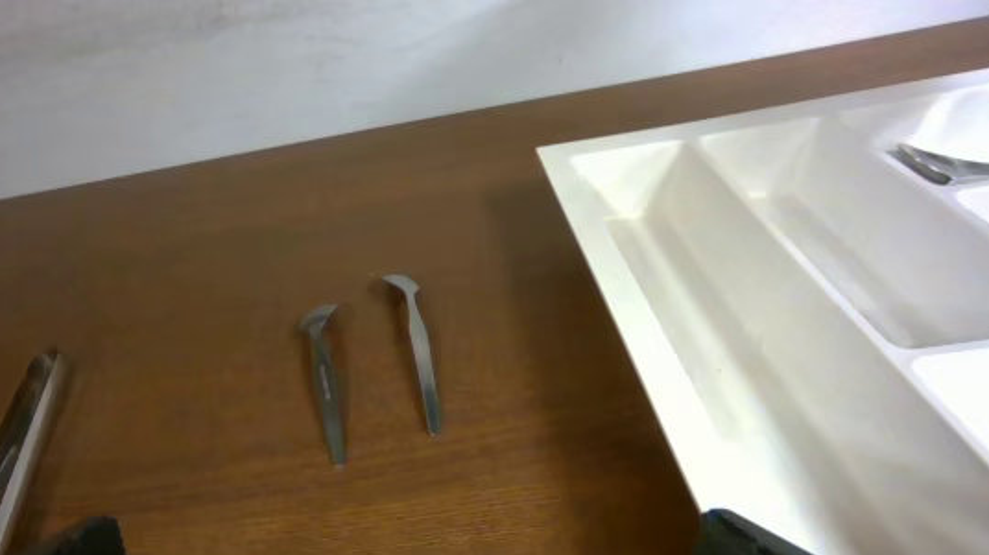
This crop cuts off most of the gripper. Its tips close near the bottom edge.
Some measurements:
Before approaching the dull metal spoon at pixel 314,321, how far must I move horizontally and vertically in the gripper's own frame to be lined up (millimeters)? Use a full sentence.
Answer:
The in-plane displacement from the gripper axis to the dull metal spoon at pixel 314,321 amounts to 62 mm to the left and 86 mm down.
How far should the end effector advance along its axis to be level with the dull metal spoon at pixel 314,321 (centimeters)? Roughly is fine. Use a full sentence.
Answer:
Ignoring sideways offset, the dull metal spoon at pixel 314,321 is ahead of the fingertips along the gripper's pointing direction by 27 cm.
